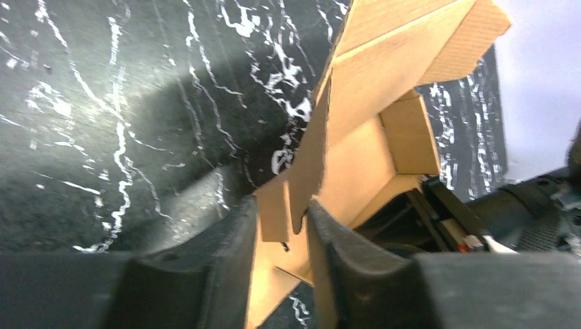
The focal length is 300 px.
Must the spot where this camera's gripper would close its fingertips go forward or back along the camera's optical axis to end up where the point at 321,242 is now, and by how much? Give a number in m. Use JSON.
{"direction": "back", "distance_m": 0.062}

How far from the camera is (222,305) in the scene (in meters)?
0.062

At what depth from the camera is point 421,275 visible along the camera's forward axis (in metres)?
0.032

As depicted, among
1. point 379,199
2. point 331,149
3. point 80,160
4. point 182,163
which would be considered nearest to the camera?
point 80,160

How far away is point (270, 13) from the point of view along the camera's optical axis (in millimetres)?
241

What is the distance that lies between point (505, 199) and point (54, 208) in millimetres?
275

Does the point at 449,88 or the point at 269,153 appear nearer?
the point at 269,153

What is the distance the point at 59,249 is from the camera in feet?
0.524

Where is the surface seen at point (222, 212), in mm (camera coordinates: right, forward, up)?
(-46, 218, -33)

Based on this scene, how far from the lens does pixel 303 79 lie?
0.262m

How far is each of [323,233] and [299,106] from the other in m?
0.182

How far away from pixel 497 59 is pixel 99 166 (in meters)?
0.667

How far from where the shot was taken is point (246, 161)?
9.05 inches

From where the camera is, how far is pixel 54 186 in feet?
0.519

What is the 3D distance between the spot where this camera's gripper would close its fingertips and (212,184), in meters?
0.081

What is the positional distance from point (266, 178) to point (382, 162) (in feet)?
0.504

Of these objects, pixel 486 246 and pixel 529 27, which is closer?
pixel 486 246

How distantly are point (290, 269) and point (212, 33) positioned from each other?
19.5 centimetres

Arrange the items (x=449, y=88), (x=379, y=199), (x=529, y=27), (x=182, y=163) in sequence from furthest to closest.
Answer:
(x=529, y=27)
(x=449, y=88)
(x=379, y=199)
(x=182, y=163)

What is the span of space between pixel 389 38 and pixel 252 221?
0.411 ft

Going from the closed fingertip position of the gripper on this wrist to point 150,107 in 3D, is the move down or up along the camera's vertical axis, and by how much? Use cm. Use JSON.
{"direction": "up", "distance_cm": 5.6}

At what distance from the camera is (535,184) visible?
7.69 inches

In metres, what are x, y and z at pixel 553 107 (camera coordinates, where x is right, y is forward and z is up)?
(0.489, 0.532, 0.108)

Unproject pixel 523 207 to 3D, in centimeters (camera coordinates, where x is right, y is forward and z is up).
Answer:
(15.3, 18.8, -2.6)

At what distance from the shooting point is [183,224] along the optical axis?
0.201 meters

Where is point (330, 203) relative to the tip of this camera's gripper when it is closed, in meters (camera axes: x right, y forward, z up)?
(0.045, 0.132, -0.017)

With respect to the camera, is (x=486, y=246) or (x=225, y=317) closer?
(x=225, y=317)
